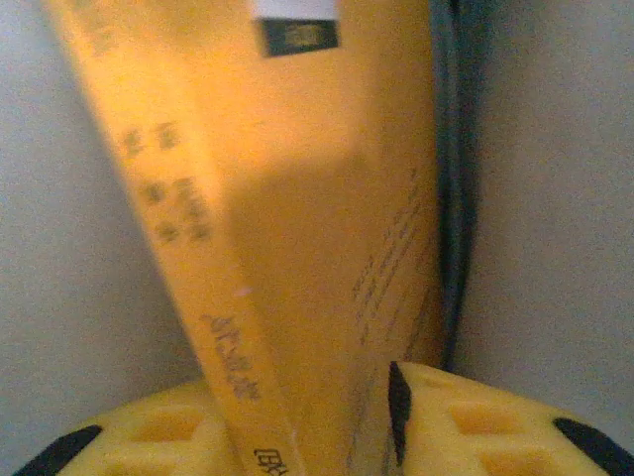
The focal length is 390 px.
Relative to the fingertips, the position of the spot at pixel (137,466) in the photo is lower.
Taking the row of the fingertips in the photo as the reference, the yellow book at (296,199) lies above it.
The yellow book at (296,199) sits 2 inches from the gripper's fingertips.
